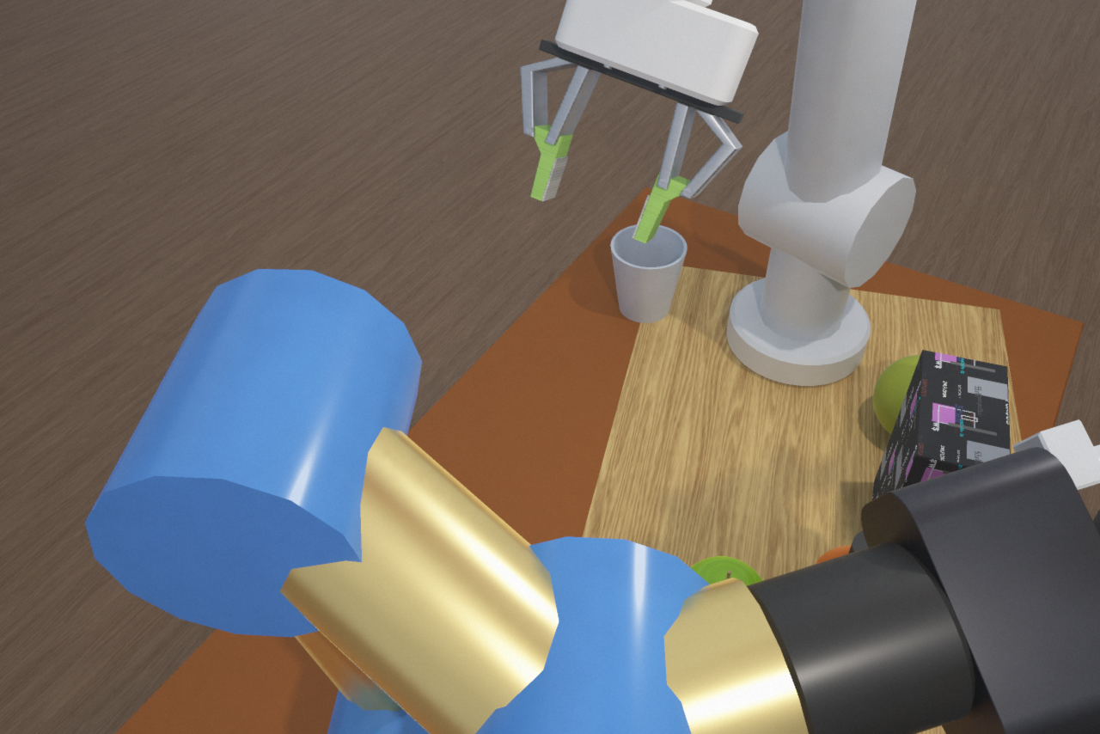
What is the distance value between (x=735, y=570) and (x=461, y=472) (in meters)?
0.26

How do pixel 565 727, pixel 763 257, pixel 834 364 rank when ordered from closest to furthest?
pixel 565 727
pixel 834 364
pixel 763 257

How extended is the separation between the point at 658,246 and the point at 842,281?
0.22 metres

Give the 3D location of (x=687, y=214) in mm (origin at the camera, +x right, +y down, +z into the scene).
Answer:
(163, -182, 1074)

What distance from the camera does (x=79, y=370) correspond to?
224.1 centimetres

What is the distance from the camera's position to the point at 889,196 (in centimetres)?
74.1

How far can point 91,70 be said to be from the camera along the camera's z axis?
11.292ft

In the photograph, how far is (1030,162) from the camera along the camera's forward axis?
286.6 cm

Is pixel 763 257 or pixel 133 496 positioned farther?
pixel 763 257

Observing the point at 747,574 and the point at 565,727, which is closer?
the point at 565,727

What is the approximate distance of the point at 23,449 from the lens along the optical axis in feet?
6.74

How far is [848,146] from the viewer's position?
0.71 metres

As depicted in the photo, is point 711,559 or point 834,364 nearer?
point 711,559

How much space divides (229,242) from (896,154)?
2096mm

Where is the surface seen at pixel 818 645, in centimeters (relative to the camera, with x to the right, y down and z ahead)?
(9.1, 9.5, 30.7)

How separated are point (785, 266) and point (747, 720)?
57.8cm

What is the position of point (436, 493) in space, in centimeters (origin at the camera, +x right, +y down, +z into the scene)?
(-4.1, 4.6, 32.7)

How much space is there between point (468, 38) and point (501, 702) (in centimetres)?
360.1

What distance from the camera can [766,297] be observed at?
0.86 metres

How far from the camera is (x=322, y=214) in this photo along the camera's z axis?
2716 mm

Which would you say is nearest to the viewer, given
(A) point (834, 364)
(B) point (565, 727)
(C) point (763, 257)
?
(B) point (565, 727)

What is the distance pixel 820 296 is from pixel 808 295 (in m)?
0.01

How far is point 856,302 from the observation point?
898 millimetres
